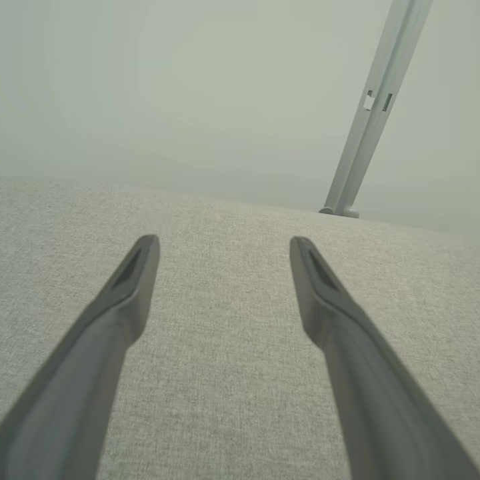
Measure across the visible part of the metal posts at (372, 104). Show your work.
True span ≈ 7.1 cm
Endpoints: (359, 100), (391, 111)
Apparent span = √((391 - 359)² + (111 - 100)²) = 34 px
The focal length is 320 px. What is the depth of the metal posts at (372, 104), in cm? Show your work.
Distance from the camera = focal length × true span / apparent span = 320 × 7.1 / 34 = 66.8 cm
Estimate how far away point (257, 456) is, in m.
0.173
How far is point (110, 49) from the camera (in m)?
0.607
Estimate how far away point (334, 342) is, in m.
0.075
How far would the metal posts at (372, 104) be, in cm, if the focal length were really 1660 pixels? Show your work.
Distance from the camera = focal length × true span / apparent span = 1660 × 7.1 / 34 = 346.6 cm
